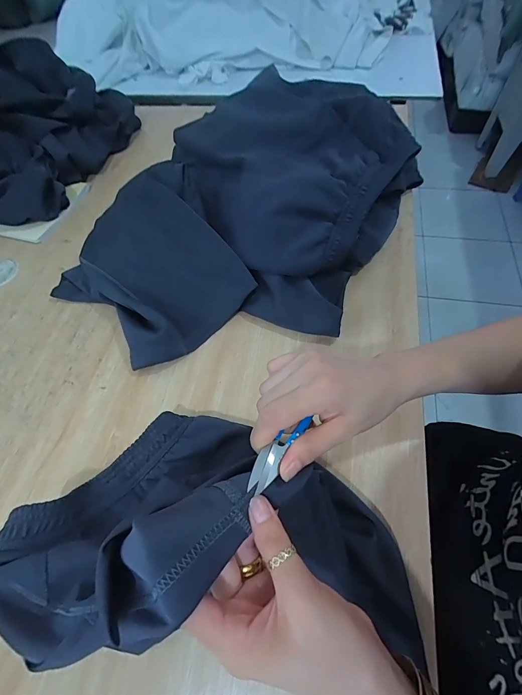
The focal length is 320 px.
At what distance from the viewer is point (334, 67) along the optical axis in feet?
2.733

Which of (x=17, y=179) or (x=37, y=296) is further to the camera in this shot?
(x=17, y=179)

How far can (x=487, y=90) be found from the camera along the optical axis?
5.603ft

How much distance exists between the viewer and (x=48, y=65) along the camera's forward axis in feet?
2.160

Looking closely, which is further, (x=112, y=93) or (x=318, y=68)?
(x=318, y=68)

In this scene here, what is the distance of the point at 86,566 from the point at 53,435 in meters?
0.197

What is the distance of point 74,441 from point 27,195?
477 mm

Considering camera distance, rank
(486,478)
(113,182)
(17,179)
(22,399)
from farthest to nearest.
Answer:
1. (113,182)
2. (17,179)
3. (22,399)
4. (486,478)

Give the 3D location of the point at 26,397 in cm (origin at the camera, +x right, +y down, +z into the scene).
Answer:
(-31.6, 6.8, 43.1)

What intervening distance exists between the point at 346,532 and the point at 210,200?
1.531 feet

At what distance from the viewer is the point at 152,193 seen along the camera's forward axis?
0.449 metres

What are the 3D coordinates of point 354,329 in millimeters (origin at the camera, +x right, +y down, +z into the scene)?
(130, -25, 444)

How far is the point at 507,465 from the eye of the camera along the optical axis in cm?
35.1

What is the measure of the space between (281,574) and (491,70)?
2440 mm

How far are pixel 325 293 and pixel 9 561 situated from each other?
0.432m

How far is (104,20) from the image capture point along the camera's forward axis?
3.007ft

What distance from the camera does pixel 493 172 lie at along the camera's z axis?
5.755ft

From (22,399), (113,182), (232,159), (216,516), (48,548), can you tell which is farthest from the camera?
(113,182)

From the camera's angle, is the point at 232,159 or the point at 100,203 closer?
the point at 232,159

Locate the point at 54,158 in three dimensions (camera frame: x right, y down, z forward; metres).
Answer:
(-0.402, -0.368, 0.622)

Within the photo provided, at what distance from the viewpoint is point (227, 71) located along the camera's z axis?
0.870 m

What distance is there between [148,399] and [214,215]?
27.9 centimetres

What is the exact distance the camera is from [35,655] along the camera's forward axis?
23.0 cm
